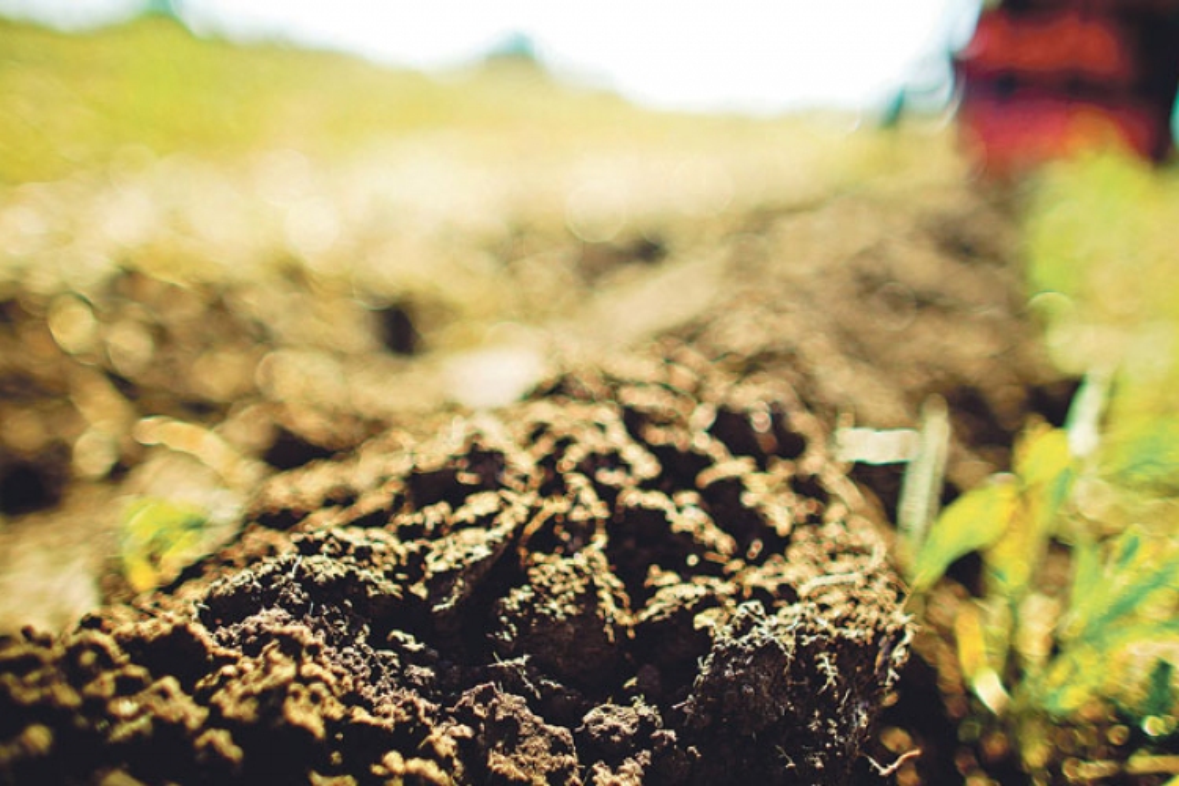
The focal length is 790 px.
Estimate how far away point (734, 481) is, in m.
0.304
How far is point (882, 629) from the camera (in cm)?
25.9
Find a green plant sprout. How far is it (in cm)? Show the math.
Pixel: (159, 539)
Edge pixels: (124, 577), (190, 505)
Size in pixels = √((190 − 124)² + (577 − 505)²) = 98 px
Actual size ≈ 3.4 cm
Depth = focal length × actual size / size in pixels = 790 × 3.4 / 98 = 27.4 cm
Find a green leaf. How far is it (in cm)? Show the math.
Pixel: (965, 528)
Edge pixels: (912, 579), (1014, 483)
Size in pixels = √((1014 − 912)² + (579 − 483)²) = 140 px
Actual size ≈ 4.9 cm
Depth = focal length × actual size / size in pixels = 790 × 4.9 / 140 = 27.7 cm
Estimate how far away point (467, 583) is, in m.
0.252
